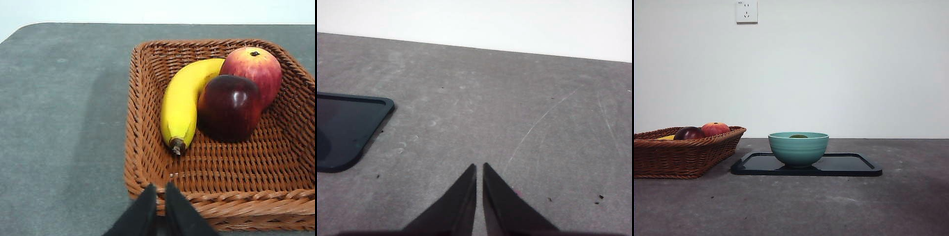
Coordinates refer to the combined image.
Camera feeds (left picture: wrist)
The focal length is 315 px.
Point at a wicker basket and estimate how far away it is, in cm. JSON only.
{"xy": [240, 203], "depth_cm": 19.5}
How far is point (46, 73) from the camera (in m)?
0.488
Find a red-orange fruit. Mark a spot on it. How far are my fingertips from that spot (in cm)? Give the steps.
Where the fingertips would meet: at (163, 192), depth ~ 12.3 cm
Red-orange fruit: at (254, 70), depth ~ 33.5 cm
Ahead = object depth - fingertip depth = 33.5 - 12.3 = 21.2 cm
Right of the fingertips ~ 9.8 cm
Down from the fingertips ~ -7.9 cm
Straight-line distance = sqrt(ahead**2 + right**2 + down**2) = sqrt(21.2**2 + 9.8**2 + (-7.9)**2) = 24.7 cm
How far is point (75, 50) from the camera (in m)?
0.572
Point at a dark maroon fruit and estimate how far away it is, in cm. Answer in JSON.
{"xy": [229, 107], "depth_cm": 30.1}
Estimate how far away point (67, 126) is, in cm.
36.5
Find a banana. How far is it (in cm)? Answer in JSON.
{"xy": [184, 103], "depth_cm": 31.9}
